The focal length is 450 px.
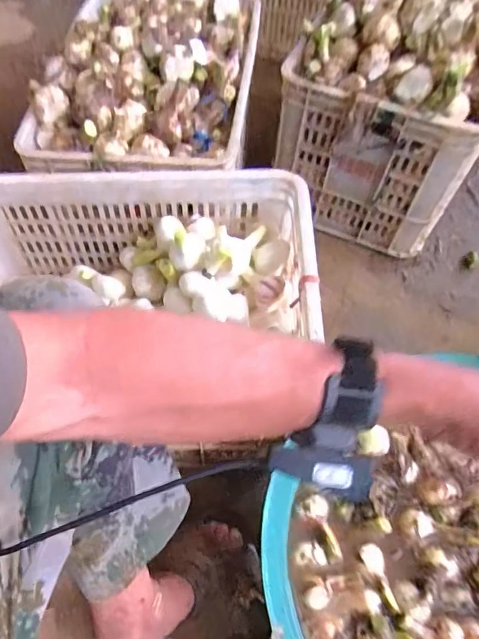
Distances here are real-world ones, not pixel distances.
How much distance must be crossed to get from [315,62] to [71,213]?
18.42 inches

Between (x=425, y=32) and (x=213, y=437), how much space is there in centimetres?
78.7

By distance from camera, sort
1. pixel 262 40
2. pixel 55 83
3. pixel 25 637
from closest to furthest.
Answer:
pixel 25 637 → pixel 55 83 → pixel 262 40

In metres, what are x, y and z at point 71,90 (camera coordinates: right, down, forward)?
(-0.290, -0.381, 0.803)

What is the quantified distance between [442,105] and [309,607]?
0.746 meters

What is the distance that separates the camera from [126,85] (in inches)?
30.01

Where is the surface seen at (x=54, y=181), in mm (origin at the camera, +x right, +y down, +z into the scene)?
(-273, -197, 668)

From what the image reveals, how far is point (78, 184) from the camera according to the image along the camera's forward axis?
68.3 cm

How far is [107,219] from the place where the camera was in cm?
72.9

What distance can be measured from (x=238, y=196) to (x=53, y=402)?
53.1 centimetres

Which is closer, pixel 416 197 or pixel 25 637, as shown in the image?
pixel 25 637

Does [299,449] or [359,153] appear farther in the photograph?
[359,153]

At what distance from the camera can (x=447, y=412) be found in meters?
0.282

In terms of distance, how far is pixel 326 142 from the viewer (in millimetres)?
903

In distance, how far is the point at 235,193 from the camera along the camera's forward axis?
2.295ft

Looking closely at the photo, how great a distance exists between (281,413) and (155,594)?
36.1cm

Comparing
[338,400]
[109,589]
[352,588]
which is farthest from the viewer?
[352,588]

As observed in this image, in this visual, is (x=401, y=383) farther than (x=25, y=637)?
No

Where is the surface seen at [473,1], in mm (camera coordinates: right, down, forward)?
(385, -524, 896)

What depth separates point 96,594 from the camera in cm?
44.4

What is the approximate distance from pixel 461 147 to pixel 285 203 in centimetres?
31.1

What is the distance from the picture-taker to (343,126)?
84.9 cm

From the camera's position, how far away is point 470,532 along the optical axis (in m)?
0.561
